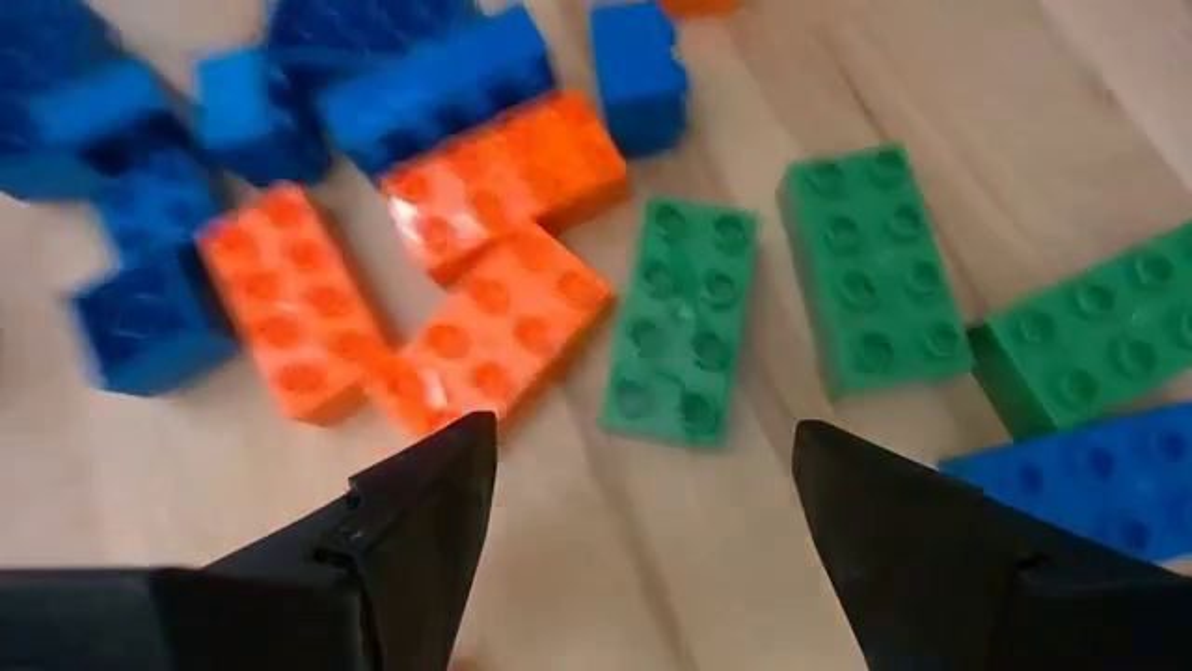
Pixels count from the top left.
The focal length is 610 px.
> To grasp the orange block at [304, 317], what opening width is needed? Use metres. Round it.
Roughly 0.03 metres.
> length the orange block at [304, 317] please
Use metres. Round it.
Roughly 0.07 metres.
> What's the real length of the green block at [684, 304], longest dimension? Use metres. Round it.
Roughly 0.06 metres.
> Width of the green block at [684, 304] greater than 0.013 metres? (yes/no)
Yes.
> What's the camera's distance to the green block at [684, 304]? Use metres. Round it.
Roughly 0.16 metres.
